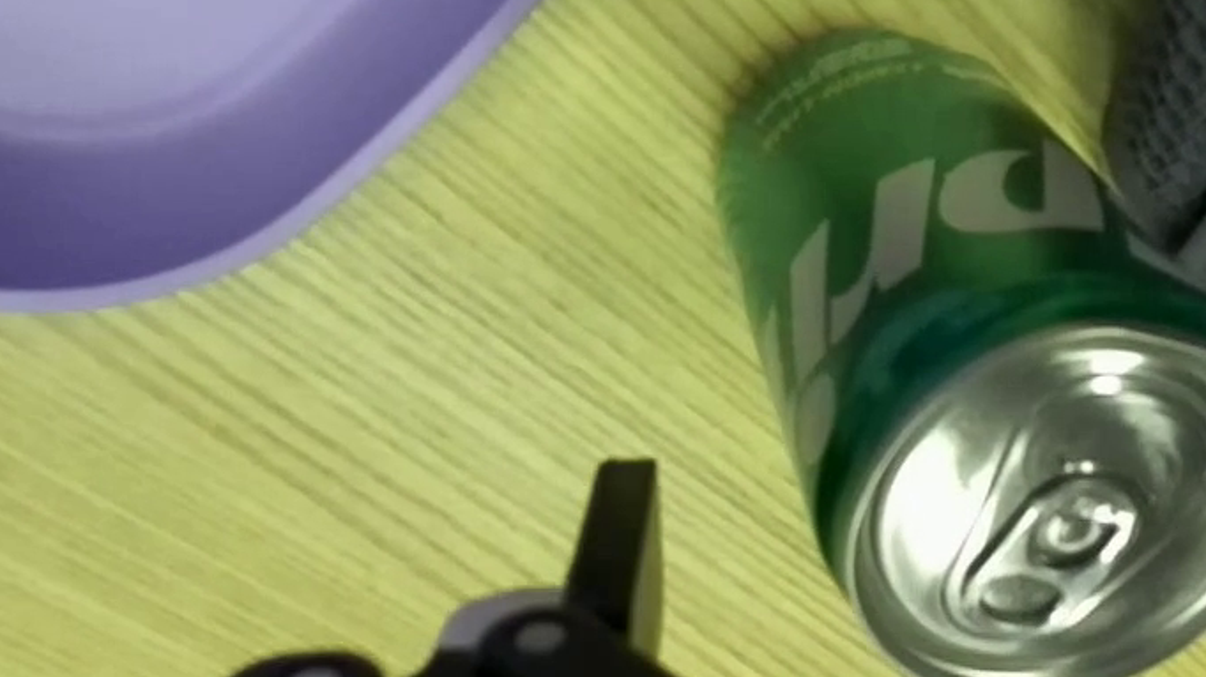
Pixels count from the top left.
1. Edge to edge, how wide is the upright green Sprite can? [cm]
5.1
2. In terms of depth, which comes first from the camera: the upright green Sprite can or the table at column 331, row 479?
upright green Sprite can
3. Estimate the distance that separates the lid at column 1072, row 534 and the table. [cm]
15.7
